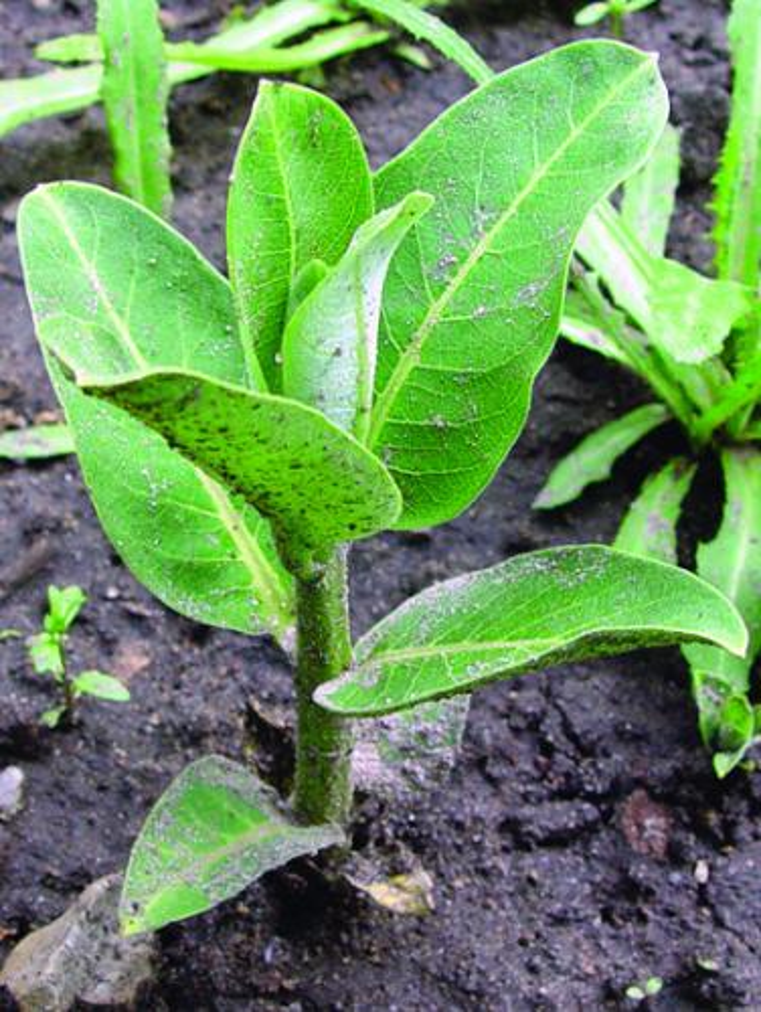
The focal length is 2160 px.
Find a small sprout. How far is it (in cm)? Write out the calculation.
Pixel: (57, 658)
Opposite edges: (49, 587), (71, 719)
Apparent span = sqrt((71 - 49)**2 + (719 - 587)**2) = 134 px
Physical span ~ 3.0 cm
Distance = focal length * physical span / apparent span = 2160 * 3.0 / 134 = 48.4 cm
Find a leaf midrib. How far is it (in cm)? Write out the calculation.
Pixel: (474, 260)
Opposite edges: (369, 442), (644, 61)
Apparent span = sqrt((644 - 369)**2 + (442 - 61)**2) = 470 px
Physical span ~ 8.4 cm
Distance = focal length * physical span / apparent span = 2160 * 8.4 / 470 = 38.6 cm
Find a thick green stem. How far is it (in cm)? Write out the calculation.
Pixel: (310, 672)
Opposite edges: (320, 822), (324, 561)
Apparent span = sqrt((324 - 320)**2 + (822 - 561)**2) = 261 px
Physical span ~ 5.1 cm
Distance = focal length * physical span / apparent span = 2160 * 5.1 / 261 = 42.2 cm
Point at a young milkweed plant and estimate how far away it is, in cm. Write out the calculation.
Pixel: (347, 426)
Opposite edges: (231, 893), (492, 79)
Apparent span = sqrt((492 - 231)**2 + (893 - 79)**2) = 855 px
Physical span ~ 15.2 cm
Distance = focal length * physical span / apparent span = 2160 * 15.2 / 855 = 38.4 cm
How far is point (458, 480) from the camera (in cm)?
39.5
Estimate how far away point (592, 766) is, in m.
0.504
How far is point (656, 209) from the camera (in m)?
0.619
